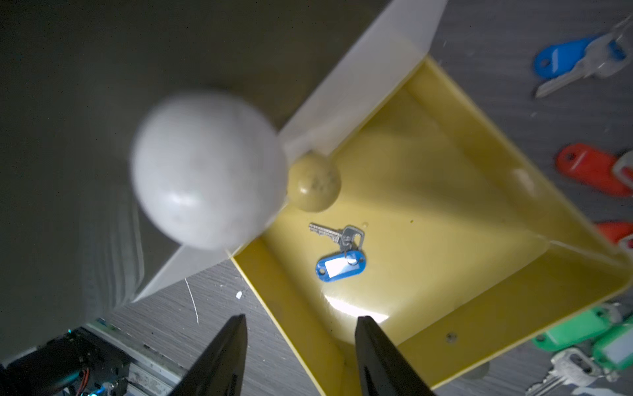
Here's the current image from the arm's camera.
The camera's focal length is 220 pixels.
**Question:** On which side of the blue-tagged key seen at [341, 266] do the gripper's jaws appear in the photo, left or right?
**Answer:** left

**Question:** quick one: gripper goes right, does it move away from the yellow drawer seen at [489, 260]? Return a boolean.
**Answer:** false

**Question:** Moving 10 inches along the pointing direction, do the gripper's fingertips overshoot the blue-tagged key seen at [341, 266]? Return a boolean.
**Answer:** true

